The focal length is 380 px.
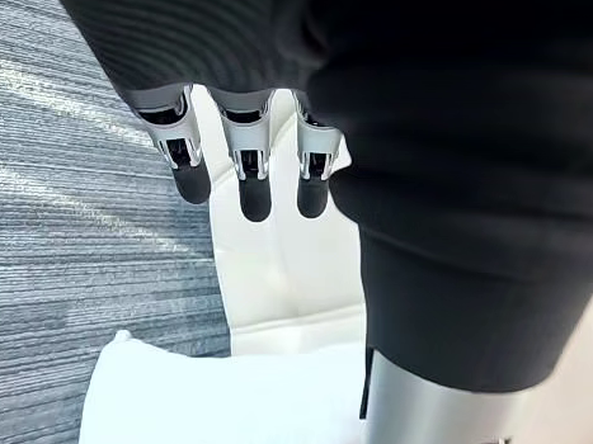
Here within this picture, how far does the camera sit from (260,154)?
15.6 centimetres

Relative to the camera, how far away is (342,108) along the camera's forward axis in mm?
65

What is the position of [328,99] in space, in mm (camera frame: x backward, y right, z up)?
(-66, 5, 20)

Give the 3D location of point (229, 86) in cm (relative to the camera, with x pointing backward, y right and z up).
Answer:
(-8.9, -1.4, 2.9)

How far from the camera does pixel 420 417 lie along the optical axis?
0.068 metres

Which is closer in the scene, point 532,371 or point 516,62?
point 516,62

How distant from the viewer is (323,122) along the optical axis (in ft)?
0.233

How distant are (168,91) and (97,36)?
0.021 metres

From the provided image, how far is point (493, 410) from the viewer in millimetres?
67

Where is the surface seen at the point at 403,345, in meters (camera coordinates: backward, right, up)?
(-0.068, 0.020, -0.023)

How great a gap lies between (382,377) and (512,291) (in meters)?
0.031

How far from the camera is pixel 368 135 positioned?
0.205 ft

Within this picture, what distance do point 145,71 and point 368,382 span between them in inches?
3.35

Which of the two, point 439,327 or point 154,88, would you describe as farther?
point 154,88

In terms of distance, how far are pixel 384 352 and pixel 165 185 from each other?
0.552 meters

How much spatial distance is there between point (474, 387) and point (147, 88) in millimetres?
94

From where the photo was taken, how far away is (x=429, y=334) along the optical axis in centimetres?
6.4

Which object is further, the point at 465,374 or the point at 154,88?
the point at 154,88

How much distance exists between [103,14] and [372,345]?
0.250 feet

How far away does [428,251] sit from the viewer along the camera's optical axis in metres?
0.056

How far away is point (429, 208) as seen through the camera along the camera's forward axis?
5.5cm
